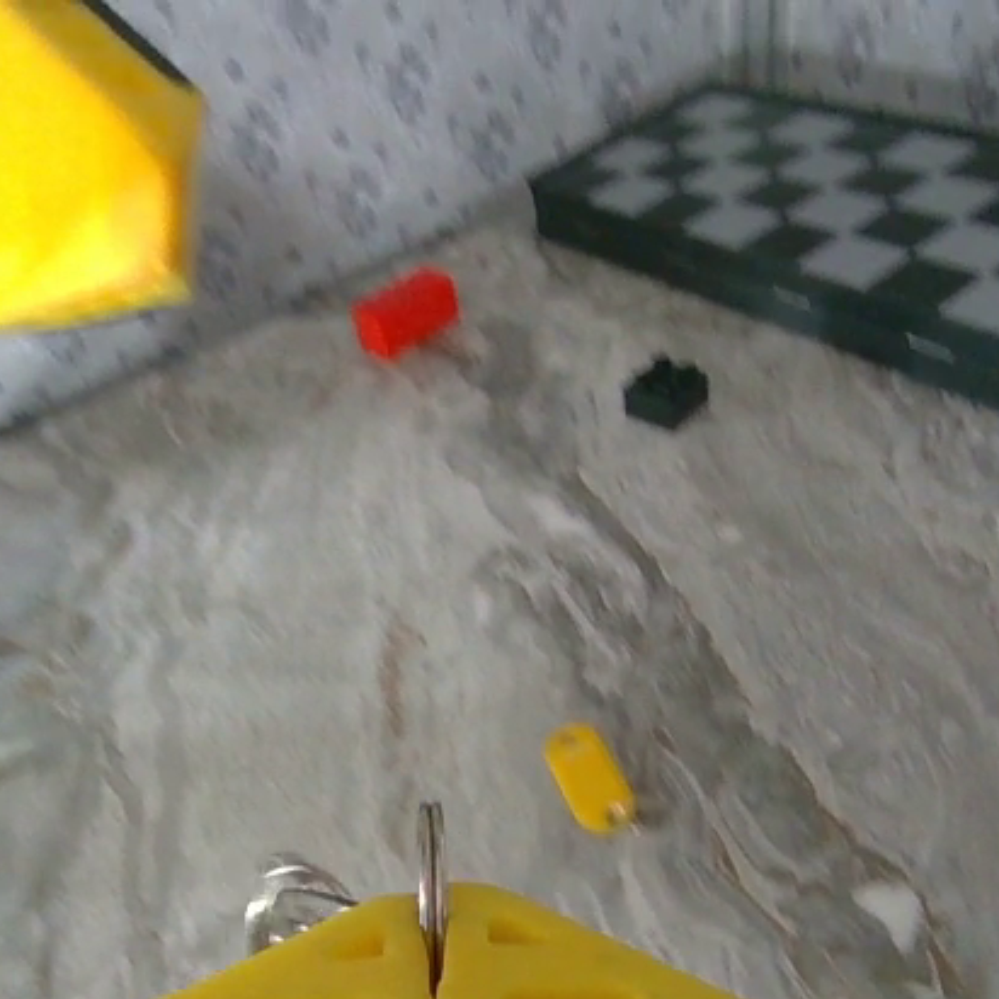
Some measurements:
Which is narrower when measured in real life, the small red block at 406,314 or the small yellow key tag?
the small yellow key tag
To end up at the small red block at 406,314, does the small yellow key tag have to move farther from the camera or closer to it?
farther
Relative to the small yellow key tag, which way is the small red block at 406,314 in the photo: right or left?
left
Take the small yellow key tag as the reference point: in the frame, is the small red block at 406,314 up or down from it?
up
